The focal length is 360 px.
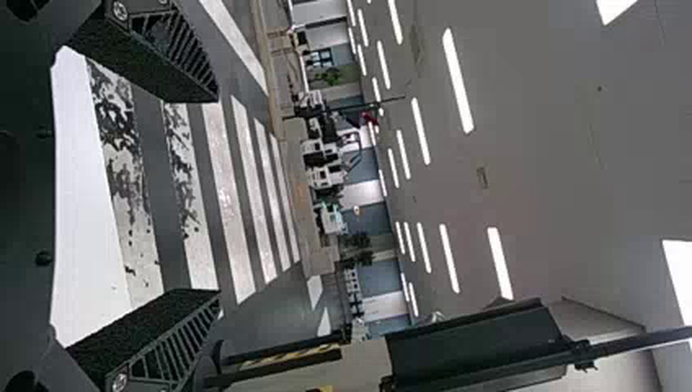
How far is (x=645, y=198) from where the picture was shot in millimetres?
1892

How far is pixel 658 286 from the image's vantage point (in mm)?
1931

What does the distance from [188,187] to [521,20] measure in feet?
9.231

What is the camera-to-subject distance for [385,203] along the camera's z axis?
45.469 ft

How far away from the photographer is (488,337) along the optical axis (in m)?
1.487

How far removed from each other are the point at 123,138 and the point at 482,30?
125.01 inches

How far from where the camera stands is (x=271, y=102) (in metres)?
6.481

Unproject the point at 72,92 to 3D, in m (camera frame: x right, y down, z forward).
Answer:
(-0.445, -0.163, 0.560)

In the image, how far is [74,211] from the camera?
0.514m

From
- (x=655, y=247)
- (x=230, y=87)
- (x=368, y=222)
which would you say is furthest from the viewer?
(x=368, y=222)

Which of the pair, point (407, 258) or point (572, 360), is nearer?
point (572, 360)

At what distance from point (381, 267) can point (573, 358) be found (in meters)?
12.871

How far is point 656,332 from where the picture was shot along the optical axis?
1372 mm

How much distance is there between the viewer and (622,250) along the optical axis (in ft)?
7.006

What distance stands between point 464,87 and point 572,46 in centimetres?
195.0

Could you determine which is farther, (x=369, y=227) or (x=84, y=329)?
(x=369, y=227)

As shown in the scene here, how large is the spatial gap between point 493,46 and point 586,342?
270.6 cm

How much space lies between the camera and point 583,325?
7.443 ft

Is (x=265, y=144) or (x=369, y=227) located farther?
(x=369, y=227)

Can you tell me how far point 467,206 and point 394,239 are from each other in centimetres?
918.5

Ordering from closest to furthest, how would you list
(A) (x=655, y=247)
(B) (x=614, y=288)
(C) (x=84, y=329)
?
1. (C) (x=84, y=329)
2. (A) (x=655, y=247)
3. (B) (x=614, y=288)

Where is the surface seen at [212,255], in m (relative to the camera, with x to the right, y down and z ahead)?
(-1.071, 0.473, 2.733)

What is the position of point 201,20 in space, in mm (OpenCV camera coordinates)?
(-1539, -1787, 3611)
